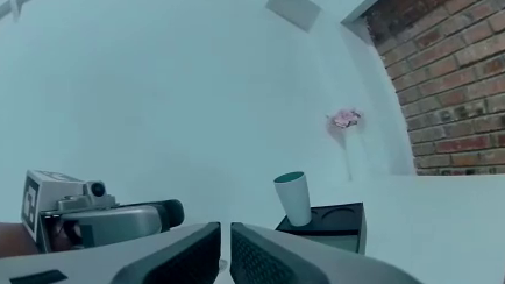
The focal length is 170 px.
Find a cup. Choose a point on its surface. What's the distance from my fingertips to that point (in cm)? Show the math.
Where the fingertips would meet: pixel (217, 214), depth ≈ 10.7 cm
Cup: pixel (292, 198), depth ≈ 37.2 cm
Ahead = object depth − fingertip depth = 37.2 − 10.7 = 26.5 cm
Right of the fingertips ≈ 15.2 cm
Down from the fingertips ≈ 9.8 cm
Straight-line distance = √(ahead² + right² + down²) = √(26.5² + 15.2² + 9.8²) = 32.1 cm
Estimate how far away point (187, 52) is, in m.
0.587
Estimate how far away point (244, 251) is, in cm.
8.6
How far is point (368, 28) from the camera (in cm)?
58.9
